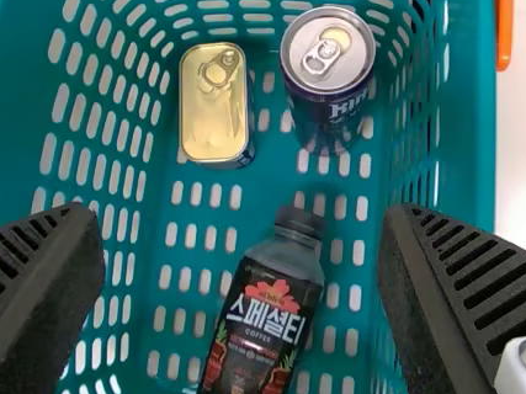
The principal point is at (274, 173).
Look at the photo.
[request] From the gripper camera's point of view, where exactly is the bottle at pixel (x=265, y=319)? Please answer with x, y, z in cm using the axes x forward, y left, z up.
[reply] (33.2, 0.6, -10.1)
